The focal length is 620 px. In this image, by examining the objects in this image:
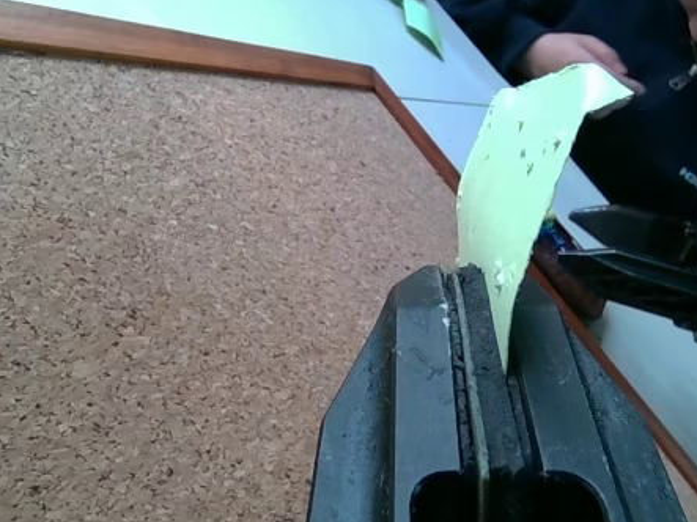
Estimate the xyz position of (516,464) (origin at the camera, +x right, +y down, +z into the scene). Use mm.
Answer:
(16, 20, 59)

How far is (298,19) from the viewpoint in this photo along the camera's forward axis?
1.149 ft

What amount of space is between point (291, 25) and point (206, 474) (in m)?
0.27

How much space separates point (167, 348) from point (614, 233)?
286mm

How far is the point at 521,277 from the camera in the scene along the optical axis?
7.3 cm

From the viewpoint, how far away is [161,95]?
8.17 inches

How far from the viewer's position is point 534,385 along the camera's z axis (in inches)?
2.57

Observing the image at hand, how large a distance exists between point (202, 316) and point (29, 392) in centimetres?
4.6

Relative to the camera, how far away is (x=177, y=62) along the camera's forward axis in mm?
222

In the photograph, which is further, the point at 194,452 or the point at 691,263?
the point at 691,263

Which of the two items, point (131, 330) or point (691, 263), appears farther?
point (691, 263)

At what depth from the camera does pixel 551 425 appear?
62 mm

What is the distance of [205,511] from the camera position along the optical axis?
5.09 inches

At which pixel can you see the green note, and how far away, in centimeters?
(519, 181), 8.1 centimeters

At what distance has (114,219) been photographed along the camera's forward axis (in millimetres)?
161

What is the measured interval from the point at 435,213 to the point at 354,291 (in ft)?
0.31

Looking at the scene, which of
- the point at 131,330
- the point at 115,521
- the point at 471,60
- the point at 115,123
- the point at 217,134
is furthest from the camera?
the point at 471,60

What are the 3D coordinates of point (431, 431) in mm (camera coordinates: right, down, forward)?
(8, 17, 61)
